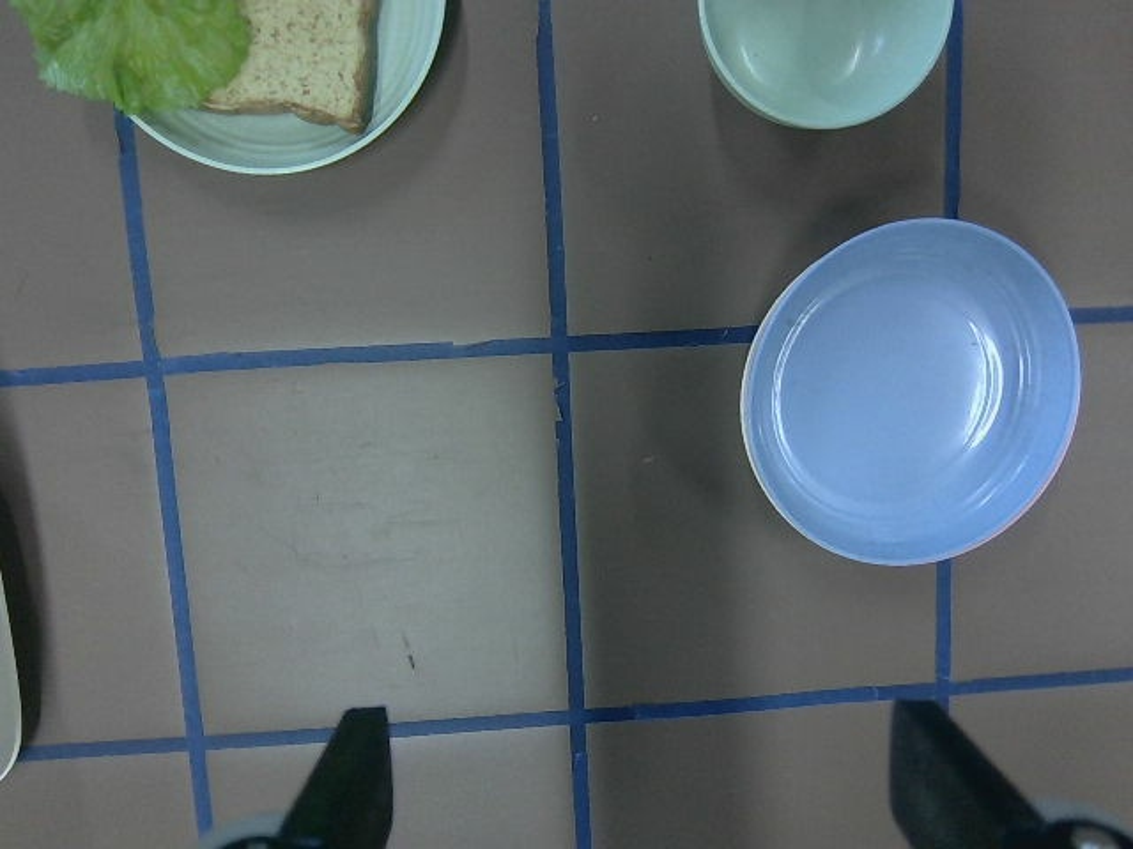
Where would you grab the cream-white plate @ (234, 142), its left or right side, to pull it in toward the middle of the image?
Right.
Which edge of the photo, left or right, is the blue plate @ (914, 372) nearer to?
Right.
